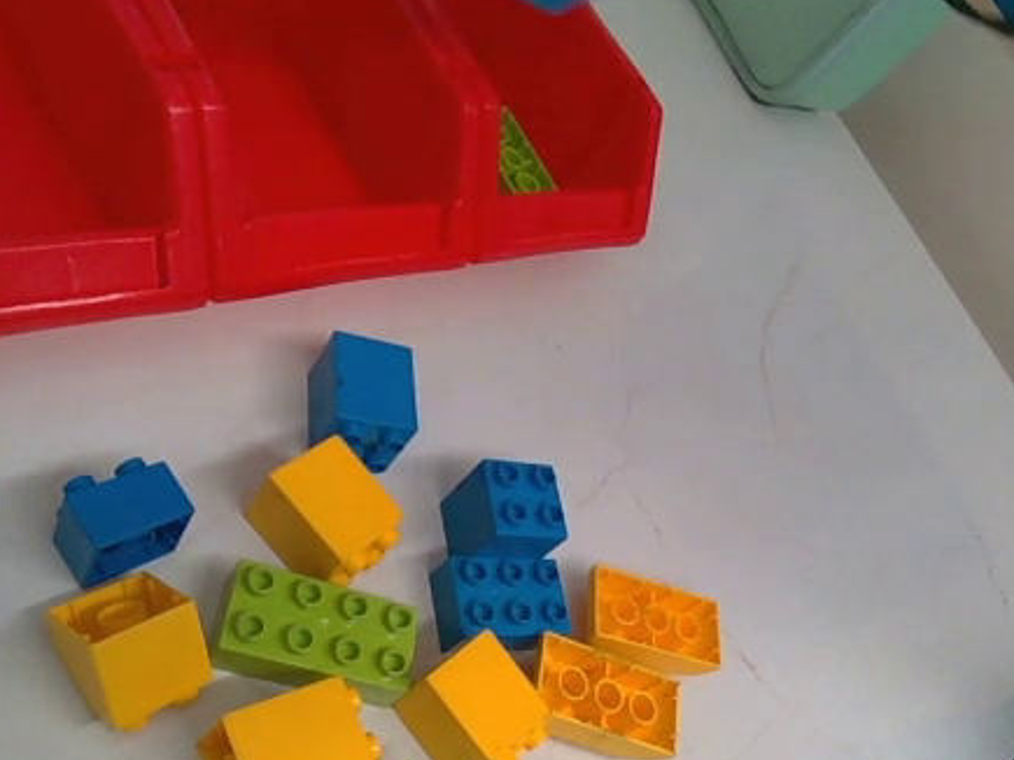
Which side should I shove the yellow lego @ (129, 639) from, right or left, so it slides out of the frame across the closer side edge?
right

If you pan a magnifier downward starting at the photo's top edge, which of the blue brick @ (129, 518) or the yellow lego @ (129, 639) does it pass over first?
the blue brick

If this photo were mirrored side-to-side, on which side of centre would the yellow lego @ (129, 639) be: right or left?
right

